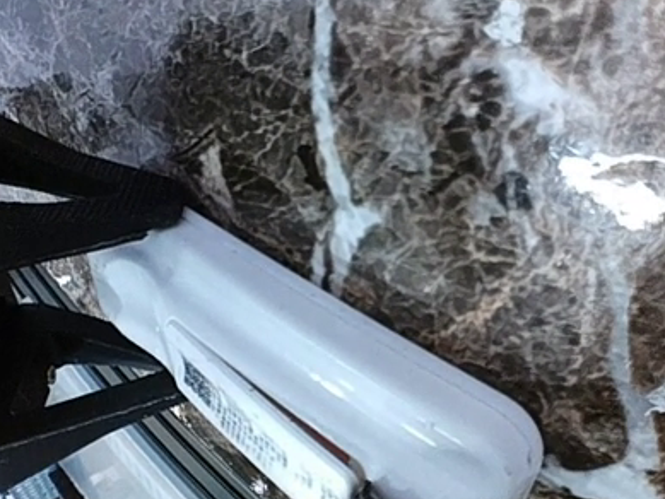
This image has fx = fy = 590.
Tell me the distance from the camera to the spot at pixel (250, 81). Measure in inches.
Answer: Depth: 4.2 inches.
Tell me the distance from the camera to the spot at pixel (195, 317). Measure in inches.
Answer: Depth: 4.6 inches.
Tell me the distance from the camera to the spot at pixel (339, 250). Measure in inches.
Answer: Depth: 4.2 inches.
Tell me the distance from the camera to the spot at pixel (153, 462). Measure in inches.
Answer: Depth: 10.8 inches.
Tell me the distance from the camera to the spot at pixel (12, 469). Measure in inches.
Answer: Depth: 5.5 inches.
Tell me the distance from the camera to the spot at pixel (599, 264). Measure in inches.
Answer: Depth: 2.8 inches.
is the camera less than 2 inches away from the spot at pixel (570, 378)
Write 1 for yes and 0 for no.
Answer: 0
